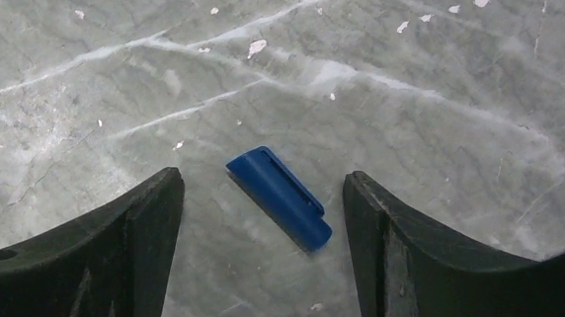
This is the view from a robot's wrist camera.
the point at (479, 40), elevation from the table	0.000 metres
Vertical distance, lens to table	0.153 metres
